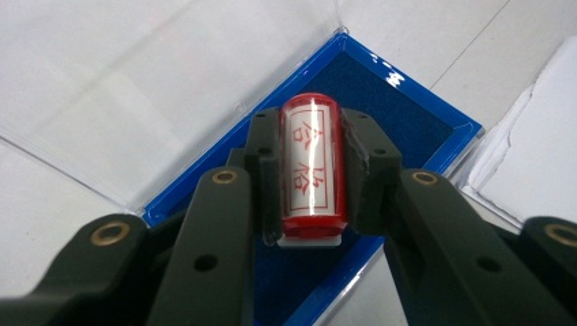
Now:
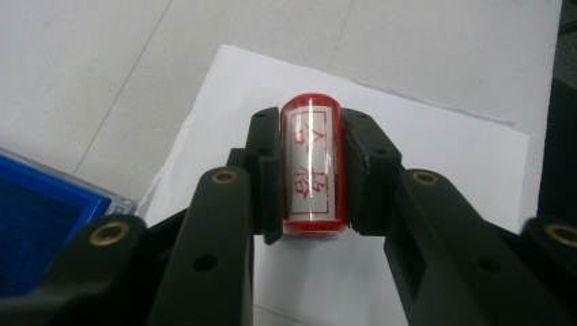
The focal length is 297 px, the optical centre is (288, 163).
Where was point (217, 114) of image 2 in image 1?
[559, 93]
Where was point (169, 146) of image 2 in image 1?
[506, 106]
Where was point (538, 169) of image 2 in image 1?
out of view
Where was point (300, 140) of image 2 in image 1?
moved
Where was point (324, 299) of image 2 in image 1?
out of view
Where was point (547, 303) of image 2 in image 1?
on the gripper
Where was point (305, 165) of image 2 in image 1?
moved
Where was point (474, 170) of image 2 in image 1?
out of view
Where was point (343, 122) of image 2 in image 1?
on the gripper
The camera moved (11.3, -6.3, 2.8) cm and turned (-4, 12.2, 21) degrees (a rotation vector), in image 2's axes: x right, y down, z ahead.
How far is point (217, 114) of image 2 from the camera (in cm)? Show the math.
Same point in image 1: (559, 93)
Lens distortion: small
Corrected for the turn = (559, 93) rotated by (4, -12.2, -21) degrees = (428, 10)
Disparity in x = 428 - 217 = 211 px
Pixels from centre = 428 - 288 = 140 px
Depth = (focal length × move right - pixels from centre × move ahead) / disparity = (297 × 11.3 - 140 × 2.8) / 211 = (3356.1 - 392) / 211 = 2964.1 / 211 = 14.0 cm
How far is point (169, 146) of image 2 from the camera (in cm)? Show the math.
Same point in image 1: (506, 106)
Lens distortion: small
Corrected for the turn = (506, 106) rotated by (4, -12.2, -21) degrees = (392, 35)
Disparity in x = 392 - 169 = 223 px
Pixels from centre = 392 - 288 = 104 px
Depth = (focal length × move right - pixels from centre × move ahead) / disparity = (297 × 11.3 - 104 × 2.8) / 223 = (3356.1 - 291.2) / 223 = 3064.9 / 223 = 13.7 cm
